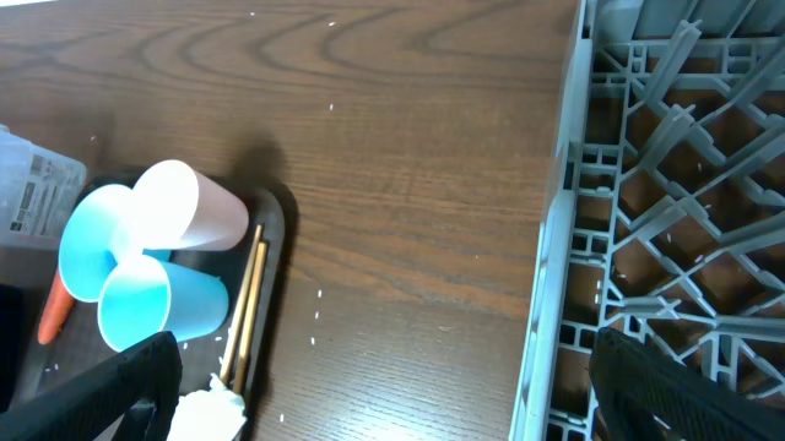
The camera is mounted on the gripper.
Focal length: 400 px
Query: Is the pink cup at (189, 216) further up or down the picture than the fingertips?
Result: In the picture, the pink cup at (189, 216) appears further up.
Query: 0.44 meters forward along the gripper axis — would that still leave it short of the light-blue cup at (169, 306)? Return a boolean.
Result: false
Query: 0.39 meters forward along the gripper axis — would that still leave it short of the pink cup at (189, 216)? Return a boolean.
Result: false
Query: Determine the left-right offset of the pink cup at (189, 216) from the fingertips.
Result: 16 centimeters left, approximately.
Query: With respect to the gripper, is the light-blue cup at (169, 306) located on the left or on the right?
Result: Left, that's it.
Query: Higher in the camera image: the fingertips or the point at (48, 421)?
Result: The fingertips are higher in the camera image.
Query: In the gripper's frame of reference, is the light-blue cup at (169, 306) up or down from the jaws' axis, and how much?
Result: Move 12 centimeters down.
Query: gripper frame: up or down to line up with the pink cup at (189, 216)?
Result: Go down.
